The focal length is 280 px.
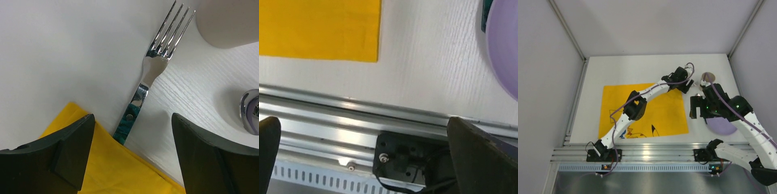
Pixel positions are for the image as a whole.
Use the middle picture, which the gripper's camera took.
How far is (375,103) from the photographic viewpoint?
372mm

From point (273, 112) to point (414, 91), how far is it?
0.197 m

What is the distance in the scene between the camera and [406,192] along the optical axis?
409mm

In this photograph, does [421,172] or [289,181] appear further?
[289,181]

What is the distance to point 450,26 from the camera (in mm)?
324

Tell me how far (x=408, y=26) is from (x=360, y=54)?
6.6 cm

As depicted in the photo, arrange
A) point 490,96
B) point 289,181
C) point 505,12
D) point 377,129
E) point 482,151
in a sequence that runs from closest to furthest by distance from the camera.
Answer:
point 482,151 → point 505,12 → point 490,96 → point 377,129 → point 289,181

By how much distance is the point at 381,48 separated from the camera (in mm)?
341

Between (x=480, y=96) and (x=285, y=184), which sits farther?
(x=285, y=184)

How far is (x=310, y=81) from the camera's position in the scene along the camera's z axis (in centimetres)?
36.5

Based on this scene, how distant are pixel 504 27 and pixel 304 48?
0.771 feet

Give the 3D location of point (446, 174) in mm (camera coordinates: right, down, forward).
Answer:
(63, 85, 318)

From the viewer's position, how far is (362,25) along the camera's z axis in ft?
1.077

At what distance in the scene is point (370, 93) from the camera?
36.5 centimetres

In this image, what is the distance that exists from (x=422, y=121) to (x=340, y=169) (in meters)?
0.139

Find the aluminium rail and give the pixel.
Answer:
(283, 113)

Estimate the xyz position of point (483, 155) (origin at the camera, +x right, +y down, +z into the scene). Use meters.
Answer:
(0.035, 0.021, 0.107)

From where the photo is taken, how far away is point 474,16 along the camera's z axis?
31.8 cm
